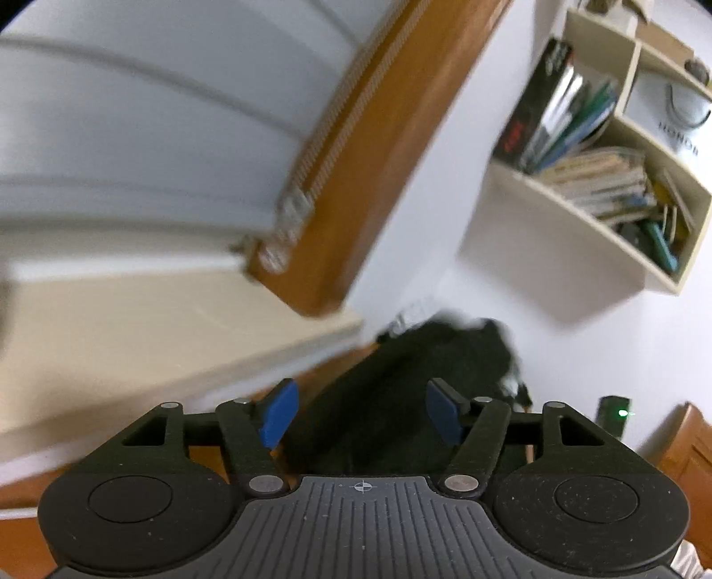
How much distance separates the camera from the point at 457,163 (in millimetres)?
505

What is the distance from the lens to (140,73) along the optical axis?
13.6cm

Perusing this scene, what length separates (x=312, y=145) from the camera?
0.313m

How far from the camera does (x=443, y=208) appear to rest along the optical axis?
0.579 meters

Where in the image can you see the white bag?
(672,120)

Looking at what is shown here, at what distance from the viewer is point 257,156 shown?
269mm

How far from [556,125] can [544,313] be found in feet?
1.607

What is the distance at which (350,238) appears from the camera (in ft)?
1.114

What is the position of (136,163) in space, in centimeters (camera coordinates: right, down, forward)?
(-16.0, -9.3, 17.5)

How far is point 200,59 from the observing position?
164 millimetres

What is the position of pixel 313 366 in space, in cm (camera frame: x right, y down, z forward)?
(-8.1, 10.3, 49.0)

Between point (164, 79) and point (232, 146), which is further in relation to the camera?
point (232, 146)

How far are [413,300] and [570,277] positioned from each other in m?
0.441

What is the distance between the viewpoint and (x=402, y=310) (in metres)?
0.746

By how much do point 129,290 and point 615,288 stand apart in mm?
996

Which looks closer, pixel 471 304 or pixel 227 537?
pixel 227 537

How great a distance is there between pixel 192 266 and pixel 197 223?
0.084m

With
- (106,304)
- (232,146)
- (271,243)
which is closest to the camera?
(106,304)
